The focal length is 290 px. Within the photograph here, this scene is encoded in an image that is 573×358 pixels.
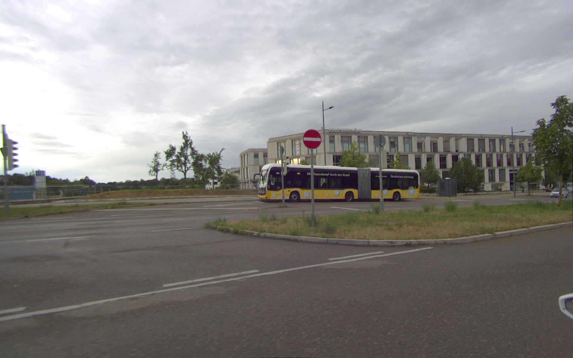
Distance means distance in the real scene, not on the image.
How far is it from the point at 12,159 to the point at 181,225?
10017mm

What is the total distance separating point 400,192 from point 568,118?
50.7ft

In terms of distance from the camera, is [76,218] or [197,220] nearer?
[197,220]

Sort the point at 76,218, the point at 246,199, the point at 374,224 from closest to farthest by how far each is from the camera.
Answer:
the point at 374,224
the point at 76,218
the point at 246,199

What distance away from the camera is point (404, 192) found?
31.8 metres

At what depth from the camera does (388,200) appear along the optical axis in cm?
2818

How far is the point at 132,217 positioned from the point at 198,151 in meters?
23.3

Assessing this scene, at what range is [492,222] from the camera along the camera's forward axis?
9.89 meters

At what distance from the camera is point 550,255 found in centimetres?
641

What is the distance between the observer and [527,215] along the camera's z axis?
1194cm

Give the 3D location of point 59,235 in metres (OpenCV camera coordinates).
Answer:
(-6.66, 1.51, 8.53)

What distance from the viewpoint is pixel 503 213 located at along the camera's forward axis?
41.6ft

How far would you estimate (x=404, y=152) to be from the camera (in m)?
69.1

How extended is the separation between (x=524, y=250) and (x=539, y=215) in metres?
7.16

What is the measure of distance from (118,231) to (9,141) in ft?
31.6

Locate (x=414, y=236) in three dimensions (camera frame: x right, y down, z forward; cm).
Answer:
(324, 137, 754)

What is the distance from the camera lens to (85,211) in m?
17.0

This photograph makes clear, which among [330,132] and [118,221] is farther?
[330,132]

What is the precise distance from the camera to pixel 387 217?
1121 cm

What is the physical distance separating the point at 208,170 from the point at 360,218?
34.5 metres

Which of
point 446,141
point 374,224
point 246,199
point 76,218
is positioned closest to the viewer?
point 374,224

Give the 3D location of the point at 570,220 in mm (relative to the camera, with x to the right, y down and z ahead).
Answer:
(10948, 1459, 11415)

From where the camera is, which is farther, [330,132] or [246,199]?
[330,132]
